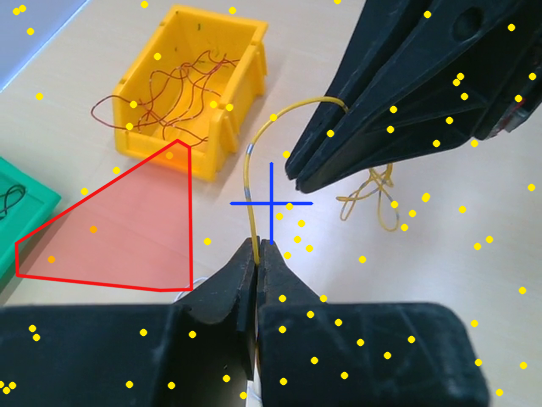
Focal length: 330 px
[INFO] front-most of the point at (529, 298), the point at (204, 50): The point at (529, 298).
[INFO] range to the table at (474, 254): 12.7 inches.
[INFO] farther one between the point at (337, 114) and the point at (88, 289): The point at (88, 289).
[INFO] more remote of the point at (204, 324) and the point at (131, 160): The point at (131, 160).
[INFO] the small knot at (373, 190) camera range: 14.0 inches.
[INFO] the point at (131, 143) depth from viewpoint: 13.9 inches.
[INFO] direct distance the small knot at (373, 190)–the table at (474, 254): 4.6 inches.
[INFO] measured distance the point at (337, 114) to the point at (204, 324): 4.0 inches.
